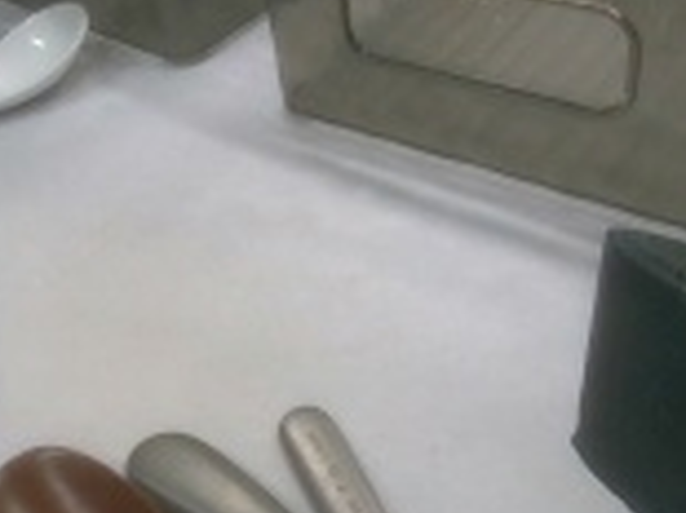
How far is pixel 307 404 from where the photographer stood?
237mm

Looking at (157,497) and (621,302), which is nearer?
(621,302)

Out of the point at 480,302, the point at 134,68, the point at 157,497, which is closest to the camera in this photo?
the point at 157,497

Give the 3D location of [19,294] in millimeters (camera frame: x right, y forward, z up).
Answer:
(-95, 273, -11)

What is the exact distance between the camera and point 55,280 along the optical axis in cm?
27.6

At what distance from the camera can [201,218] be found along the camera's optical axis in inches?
11.47

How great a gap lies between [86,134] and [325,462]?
6.55 inches

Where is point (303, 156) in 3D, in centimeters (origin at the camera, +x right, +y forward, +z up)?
(-1.4, 31.0, 3.2)

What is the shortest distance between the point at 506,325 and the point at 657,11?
0.271 ft

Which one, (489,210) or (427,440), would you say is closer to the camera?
(427,440)

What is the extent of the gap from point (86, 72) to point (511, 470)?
0.227 metres

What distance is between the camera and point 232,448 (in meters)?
0.229

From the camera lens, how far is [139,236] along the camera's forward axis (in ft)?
0.943

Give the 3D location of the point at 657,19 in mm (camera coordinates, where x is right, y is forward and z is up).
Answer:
(71, 234, 55)

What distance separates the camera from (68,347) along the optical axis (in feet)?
0.838

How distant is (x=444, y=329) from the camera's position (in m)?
0.252

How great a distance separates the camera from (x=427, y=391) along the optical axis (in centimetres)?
23.8

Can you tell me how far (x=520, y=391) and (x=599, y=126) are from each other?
7.5 cm

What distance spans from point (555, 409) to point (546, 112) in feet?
0.271

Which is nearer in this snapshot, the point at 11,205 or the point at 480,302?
the point at 480,302

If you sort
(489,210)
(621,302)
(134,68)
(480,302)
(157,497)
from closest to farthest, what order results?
(621,302) < (157,497) < (480,302) < (489,210) < (134,68)

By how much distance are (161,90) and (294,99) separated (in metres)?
0.057

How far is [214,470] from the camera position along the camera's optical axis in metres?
0.214
